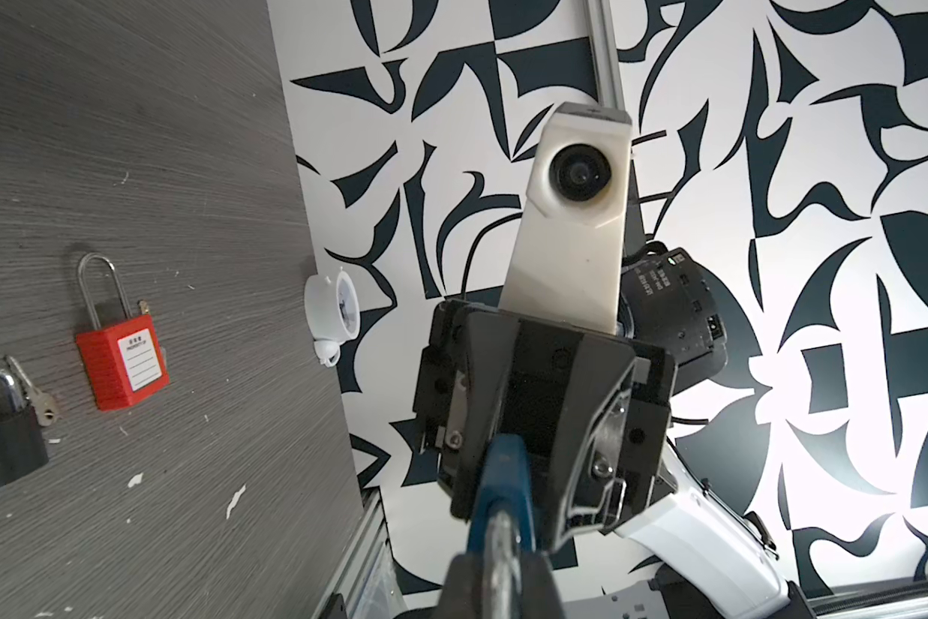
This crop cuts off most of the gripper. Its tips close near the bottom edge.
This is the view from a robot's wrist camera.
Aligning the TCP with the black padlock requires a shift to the left.
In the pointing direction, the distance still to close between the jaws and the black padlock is 4.6 inches.
